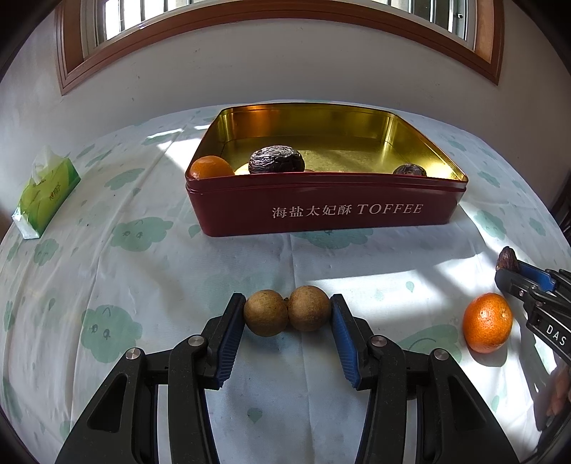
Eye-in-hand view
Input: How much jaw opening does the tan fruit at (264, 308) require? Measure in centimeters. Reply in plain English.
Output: The width of the tan fruit at (264, 308) is 2.2 cm.
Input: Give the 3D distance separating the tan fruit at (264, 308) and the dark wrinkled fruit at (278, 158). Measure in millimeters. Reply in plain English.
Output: The dark wrinkled fruit at (278, 158) lies at a distance from the tan fruit at (264, 308) of about 88 mm.
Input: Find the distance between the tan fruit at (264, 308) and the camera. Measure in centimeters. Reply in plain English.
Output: The tan fruit at (264, 308) lies at roughly 10.4 cm from the camera.
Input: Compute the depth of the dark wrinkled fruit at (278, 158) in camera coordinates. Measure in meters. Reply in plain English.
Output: From the viewpoint of this photo, the dark wrinkled fruit at (278, 158) is 0.130 m away.
